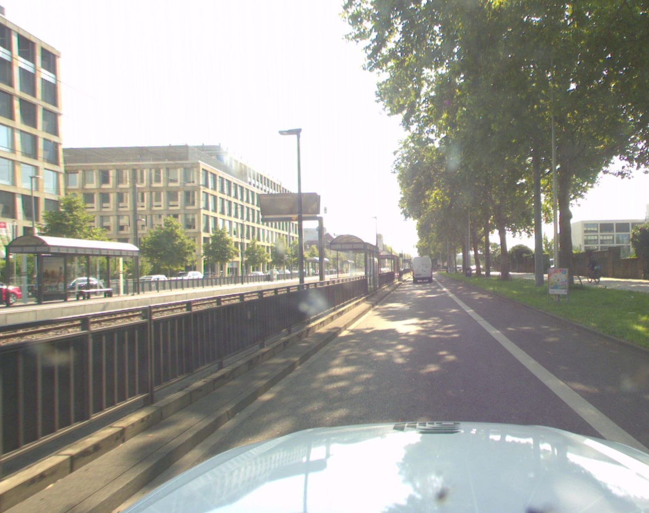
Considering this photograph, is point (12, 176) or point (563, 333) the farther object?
point (12, 176)

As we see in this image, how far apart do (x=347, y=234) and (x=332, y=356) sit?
13592 mm

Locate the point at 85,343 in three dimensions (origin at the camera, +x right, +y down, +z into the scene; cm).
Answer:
(-385, 147, 802)

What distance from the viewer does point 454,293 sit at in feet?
71.1

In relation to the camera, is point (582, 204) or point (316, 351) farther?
point (582, 204)

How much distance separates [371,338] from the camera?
9.11 m

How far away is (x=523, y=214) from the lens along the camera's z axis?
38370mm

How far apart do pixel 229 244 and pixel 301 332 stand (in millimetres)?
57032

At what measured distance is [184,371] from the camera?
16.7 feet

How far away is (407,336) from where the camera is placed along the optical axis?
353 inches

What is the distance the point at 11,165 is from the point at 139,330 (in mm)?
57684

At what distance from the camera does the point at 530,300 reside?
13503 mm

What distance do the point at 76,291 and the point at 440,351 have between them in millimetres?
22474

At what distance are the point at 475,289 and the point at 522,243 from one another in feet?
140

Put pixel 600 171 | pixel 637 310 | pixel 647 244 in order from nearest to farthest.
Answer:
1. pixel 637 310
2. pixel 600 171
3. pixel 647 244

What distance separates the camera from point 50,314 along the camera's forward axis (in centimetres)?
1745

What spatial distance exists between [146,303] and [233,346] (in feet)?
57.6

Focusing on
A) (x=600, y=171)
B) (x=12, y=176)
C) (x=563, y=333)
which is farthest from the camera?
(x=12, y=176)

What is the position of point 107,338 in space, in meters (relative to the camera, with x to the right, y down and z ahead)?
(-3.76, 1.49, 8.54)

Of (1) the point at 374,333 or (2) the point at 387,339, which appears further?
(1) the point at 374,333

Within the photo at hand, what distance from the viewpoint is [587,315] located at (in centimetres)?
937

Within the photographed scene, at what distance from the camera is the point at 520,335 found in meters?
7.93

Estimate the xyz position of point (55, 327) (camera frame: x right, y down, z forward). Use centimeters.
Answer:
(-771, 212, 1449)
